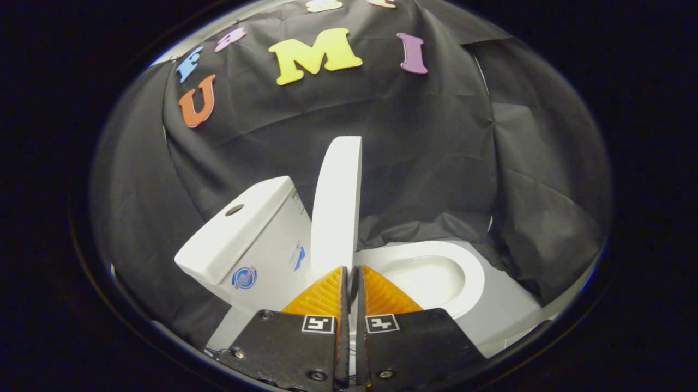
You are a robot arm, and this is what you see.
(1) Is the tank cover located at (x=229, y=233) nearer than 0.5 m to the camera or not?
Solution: Yes
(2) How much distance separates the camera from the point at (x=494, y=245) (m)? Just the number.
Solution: 0.816
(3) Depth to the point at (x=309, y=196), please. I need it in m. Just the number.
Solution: 0.984
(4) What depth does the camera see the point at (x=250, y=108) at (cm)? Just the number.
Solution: 64.4
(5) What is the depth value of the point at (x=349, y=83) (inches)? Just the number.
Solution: 24.7
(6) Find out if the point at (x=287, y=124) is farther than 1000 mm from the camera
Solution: No
